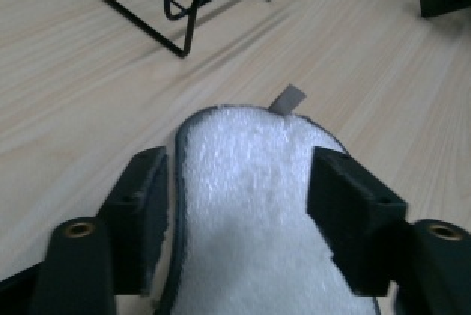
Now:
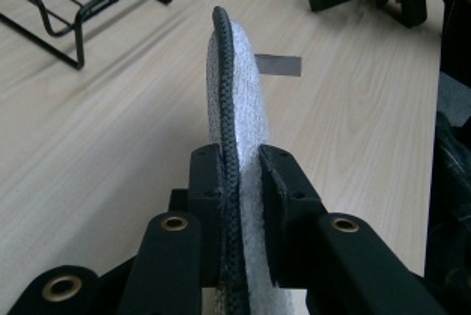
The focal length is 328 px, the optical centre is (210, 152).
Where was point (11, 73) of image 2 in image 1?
[119, 55]
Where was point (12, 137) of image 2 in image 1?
[118, 119]
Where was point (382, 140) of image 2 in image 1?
out of view
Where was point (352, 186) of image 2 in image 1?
out of view
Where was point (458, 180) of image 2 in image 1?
out of view
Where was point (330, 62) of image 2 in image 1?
[445, 73]
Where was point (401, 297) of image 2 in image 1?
on the gripper
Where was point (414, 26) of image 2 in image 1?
out of view
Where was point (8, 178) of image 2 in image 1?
[112, 159]
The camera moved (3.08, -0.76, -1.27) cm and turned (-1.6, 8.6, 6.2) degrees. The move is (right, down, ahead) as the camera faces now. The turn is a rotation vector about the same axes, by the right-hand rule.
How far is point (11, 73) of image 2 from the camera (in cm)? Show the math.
Same point in image 1: (119, 55)
Lens distortion: small
Without the rotation = (119, 55) rotated by (1.6, -8.6, -6.2) degrees = (51, 53)
Disparity in x = 51 - 11 = 40 px
Pixels from centre = 51 - 210 = -159 px
Depth = (focal length * move right - pixels from centre * move ahead) / disparity = (328 * 3.08 - (-159) * (-1.27)) / 40 = (1010.24 - 201.93) / 40 = 808.31 / 40 = 20.2 cm
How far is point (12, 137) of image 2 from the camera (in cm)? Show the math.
Same point in image 1: (118, 119)
Lens distortion: small
Without the rotation = (118, 119) rotated by (1.6, -8.6, -6.2) degrees = (58, 121)
Disparity in x = 58 - 12 = 46 px
Pixels from centre = 58 - 210 = -152 px
Depth = (focal length * move right - pixels from centre * move ahead) / disparity = (328 * 3.08 - (-152) * (-1.27)) / 46 = (1010.24 - 193.04) / 46 = 817.2 / 46 = 17.8 cm
